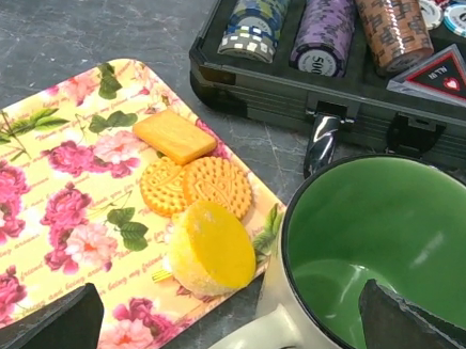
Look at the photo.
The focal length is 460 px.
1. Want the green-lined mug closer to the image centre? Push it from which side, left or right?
right
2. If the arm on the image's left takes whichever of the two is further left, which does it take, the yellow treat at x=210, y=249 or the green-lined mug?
the yellow treat
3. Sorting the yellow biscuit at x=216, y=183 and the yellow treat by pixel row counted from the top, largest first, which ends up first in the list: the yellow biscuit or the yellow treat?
the yellow treat
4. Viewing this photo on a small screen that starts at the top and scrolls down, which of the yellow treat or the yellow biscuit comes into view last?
the yellow treat
